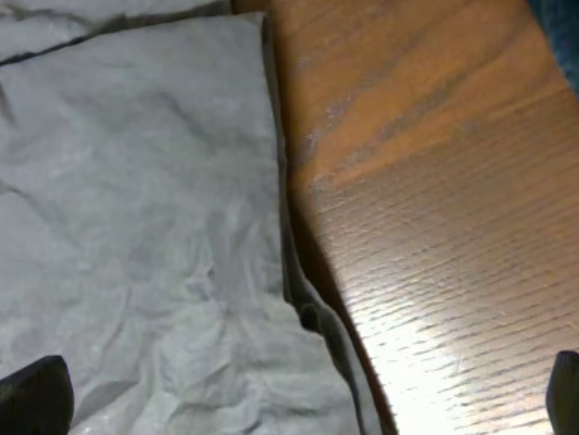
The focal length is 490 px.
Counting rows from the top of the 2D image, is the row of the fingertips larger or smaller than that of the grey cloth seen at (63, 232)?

Larger.

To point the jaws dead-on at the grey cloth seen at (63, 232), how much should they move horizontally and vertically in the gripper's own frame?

14.0 centimeters to the left, then 5.2 centimeters down.

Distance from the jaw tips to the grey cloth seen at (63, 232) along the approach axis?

17.4 centimeters.

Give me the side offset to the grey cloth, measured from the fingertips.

14.0 centimeters to the left.

